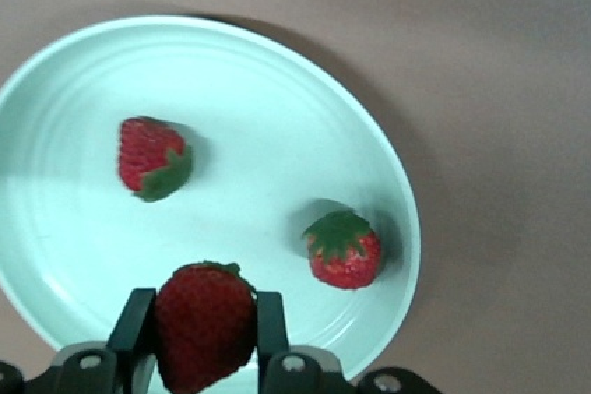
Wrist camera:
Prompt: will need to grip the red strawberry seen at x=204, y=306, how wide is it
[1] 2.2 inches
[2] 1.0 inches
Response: [2]

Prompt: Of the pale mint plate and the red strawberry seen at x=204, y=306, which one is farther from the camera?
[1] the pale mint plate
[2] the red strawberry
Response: [1]

